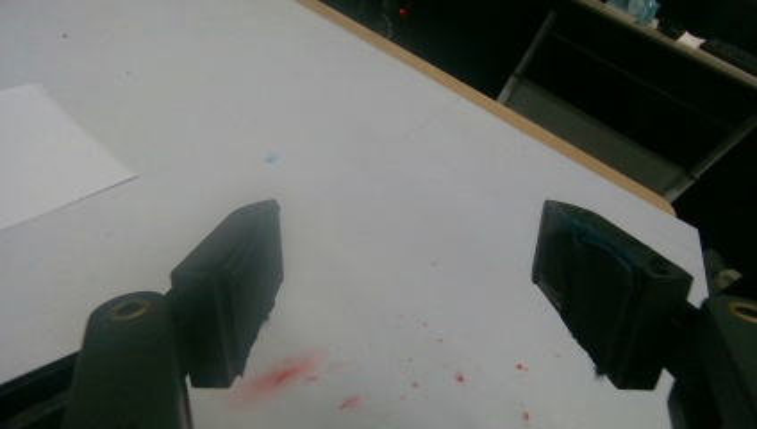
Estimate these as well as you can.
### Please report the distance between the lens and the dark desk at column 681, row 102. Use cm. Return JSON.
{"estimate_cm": 128.9}

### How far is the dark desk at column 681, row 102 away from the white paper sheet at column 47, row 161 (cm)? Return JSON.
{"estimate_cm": 165.2}

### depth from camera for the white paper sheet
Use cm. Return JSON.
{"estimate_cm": 20.5}

